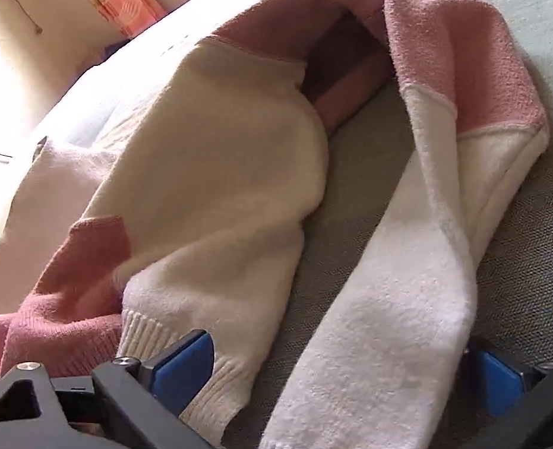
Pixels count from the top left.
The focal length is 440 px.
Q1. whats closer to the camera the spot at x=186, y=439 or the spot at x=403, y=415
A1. the spot at x=186, y=439

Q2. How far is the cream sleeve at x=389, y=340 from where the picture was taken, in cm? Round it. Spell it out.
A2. thirteen centimetres

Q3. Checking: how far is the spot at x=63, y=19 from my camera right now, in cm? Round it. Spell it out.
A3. two hundred forty centimetres

